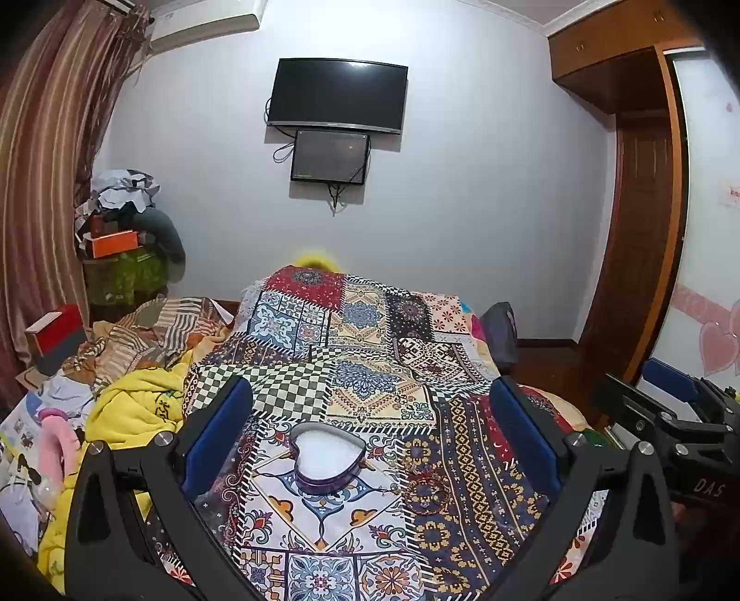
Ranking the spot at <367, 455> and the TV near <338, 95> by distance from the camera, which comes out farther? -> The TV near <338, 95> is further away.
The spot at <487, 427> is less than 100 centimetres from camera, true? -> yep
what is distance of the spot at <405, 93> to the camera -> About 124 centimetres.
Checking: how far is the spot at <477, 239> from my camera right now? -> Depth: 163 centimetres.
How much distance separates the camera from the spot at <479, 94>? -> Roughly 130 centimetres.
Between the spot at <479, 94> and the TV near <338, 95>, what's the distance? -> Around 85 centimetres.
